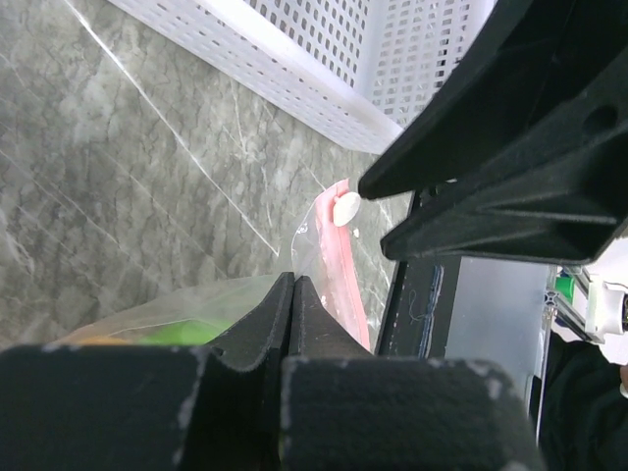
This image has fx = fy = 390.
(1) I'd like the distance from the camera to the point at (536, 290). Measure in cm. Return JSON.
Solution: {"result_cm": 74.4}
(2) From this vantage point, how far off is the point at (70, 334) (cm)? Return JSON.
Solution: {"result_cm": 20.6}
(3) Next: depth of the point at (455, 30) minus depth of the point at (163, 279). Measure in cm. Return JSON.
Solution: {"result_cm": 8.8}
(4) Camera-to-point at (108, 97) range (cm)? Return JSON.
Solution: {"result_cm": 21.8}
